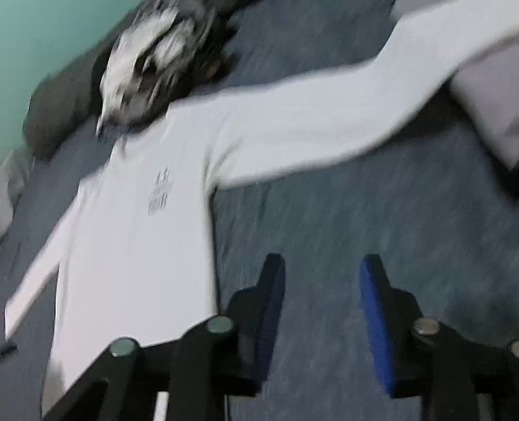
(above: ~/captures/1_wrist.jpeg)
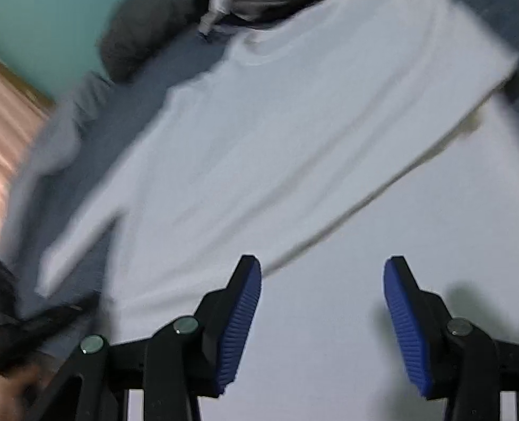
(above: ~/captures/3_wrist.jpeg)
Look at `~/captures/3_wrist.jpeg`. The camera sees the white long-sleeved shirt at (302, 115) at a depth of 27.9 cm.
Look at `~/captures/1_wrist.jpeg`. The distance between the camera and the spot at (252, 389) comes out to 7.2 cm.
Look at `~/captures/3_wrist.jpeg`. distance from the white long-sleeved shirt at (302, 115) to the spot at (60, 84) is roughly 192.5 cm
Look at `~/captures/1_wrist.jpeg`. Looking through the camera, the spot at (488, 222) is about 20.2 cm away.
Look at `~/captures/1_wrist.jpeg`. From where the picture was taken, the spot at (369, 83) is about 34.8 cm away.
